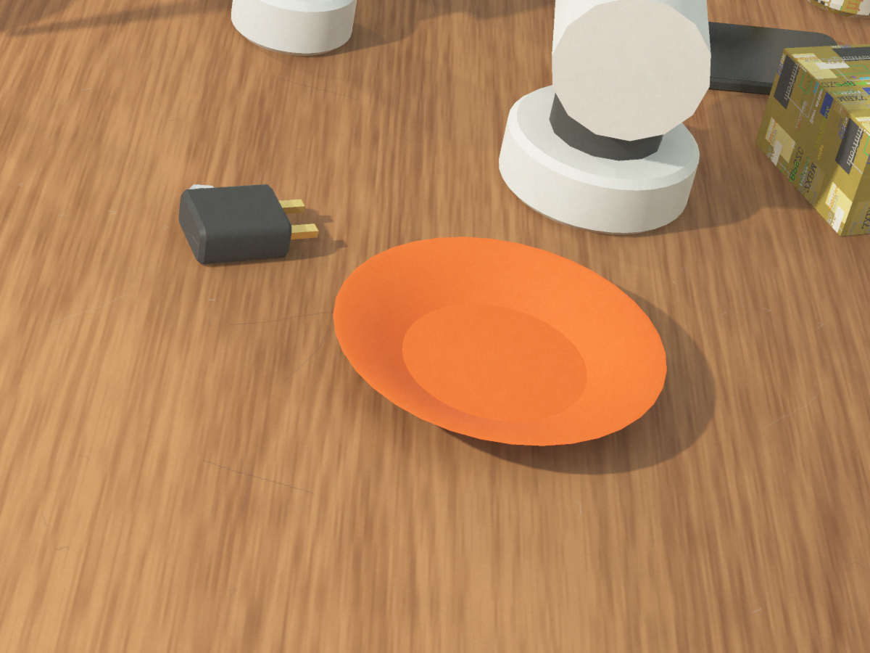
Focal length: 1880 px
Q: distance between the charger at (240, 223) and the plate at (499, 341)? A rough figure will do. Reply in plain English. Looks like 14 cm.
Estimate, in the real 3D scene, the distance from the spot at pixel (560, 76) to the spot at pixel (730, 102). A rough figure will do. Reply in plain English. Looks like 22 cm.
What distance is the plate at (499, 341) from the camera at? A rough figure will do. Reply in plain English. The plate at (499, 341) sits about 90 cm away.
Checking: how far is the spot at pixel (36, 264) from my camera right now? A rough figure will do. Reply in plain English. The camera is 90 cm from the spot at pixel (36, 264).
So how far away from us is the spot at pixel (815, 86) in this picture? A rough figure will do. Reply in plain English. Depth: 105 cm.
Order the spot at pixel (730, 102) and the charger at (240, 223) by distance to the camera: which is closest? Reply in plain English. The charger at (240, 223) is closest.
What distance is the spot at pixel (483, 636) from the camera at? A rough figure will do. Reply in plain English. The depth is 75 cm.
